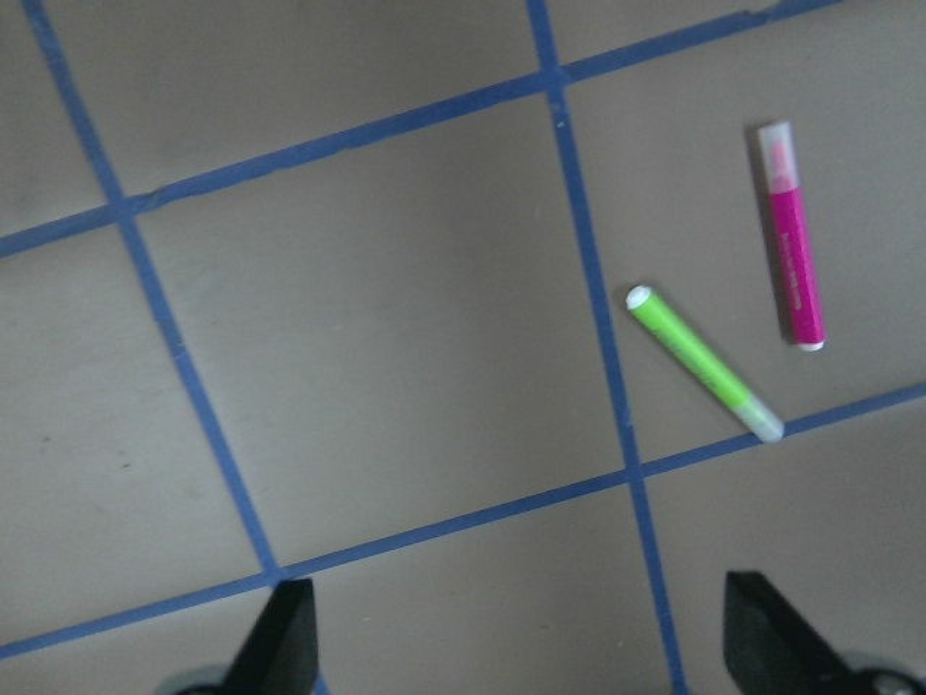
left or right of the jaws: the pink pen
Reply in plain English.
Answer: It's right for the pink pen.
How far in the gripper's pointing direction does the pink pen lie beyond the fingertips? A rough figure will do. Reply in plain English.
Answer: The pink pen: 20 centimetres.
